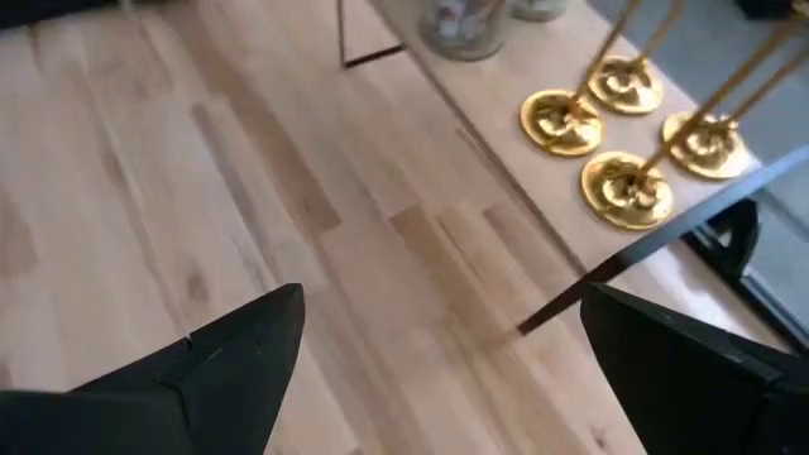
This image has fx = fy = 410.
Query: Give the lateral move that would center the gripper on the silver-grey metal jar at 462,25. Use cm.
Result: right: 3.0cm
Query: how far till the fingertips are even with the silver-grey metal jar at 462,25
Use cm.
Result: roughly 26.9cm
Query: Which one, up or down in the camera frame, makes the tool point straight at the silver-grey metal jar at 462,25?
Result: up
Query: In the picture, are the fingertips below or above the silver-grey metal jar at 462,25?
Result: below
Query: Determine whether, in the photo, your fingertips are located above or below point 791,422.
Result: above
